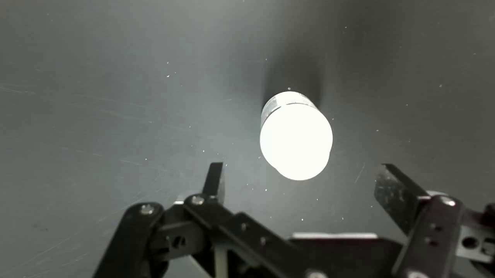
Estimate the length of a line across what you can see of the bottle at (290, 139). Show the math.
Physical size: about 5.5 cm
Opposite edges: (268, 162), (319, 111)
Size in the image = sqrt((319 - 268)^2 + (162 - 111)^2) = 72 px
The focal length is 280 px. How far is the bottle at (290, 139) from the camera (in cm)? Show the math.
Distance from the camera = focal length * physical size / size in the image = 280 * 5.5 / 72 = 21.4 cm
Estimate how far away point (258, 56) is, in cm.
27.3
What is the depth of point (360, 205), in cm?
32.2
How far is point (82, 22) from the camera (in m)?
0.270
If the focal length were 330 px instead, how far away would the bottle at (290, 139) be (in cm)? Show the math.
Distance from the camera = focal length * physical size / size in the image = 330 * 5.5 / 72 = 25.2 cm
